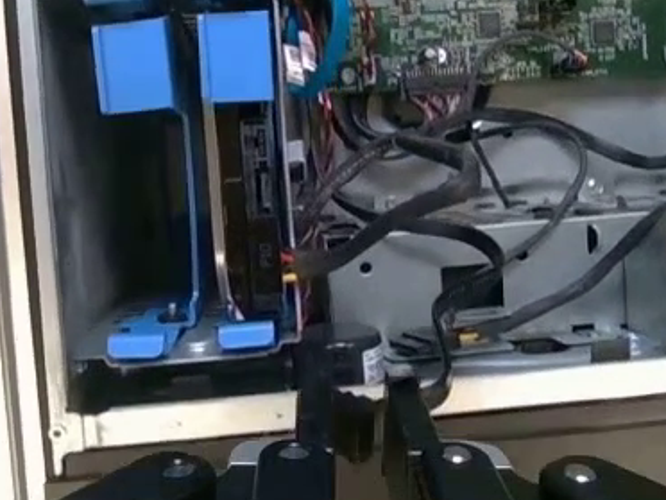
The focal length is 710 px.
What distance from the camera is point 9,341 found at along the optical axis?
0.355 m

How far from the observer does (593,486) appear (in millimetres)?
113

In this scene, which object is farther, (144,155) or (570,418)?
(144,155)

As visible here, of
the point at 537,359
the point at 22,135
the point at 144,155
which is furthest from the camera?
the point at 144,155

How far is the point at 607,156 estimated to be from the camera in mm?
358

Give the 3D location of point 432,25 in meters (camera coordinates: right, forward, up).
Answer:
(0.049, 0.343, 0.110)

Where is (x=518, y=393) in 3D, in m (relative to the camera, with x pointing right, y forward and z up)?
(0.053, 0.210, -0.041)

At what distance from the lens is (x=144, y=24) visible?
201 mm

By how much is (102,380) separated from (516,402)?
0.120m

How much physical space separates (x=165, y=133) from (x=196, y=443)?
0.186 m

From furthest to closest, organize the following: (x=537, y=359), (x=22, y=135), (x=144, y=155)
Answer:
(x=144, y=155) > (x=537, y=359) > (x=22, y=135)

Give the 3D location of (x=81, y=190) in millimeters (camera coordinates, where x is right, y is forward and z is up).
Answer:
(-87, 242, 21)

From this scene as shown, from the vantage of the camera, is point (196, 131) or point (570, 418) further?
point (196, 131)

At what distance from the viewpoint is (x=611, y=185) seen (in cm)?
36.6

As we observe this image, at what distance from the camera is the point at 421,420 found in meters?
0.142

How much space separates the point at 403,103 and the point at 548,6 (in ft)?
0.278

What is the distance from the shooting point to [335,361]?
22.7 cm

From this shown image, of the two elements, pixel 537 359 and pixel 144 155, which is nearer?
pixel 537 359

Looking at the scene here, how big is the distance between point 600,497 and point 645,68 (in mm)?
302

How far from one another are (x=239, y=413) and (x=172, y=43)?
110 millimetres

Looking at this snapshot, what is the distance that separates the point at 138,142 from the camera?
0.325 metres

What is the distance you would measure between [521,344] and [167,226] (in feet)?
0.586

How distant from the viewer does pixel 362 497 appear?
207 mm
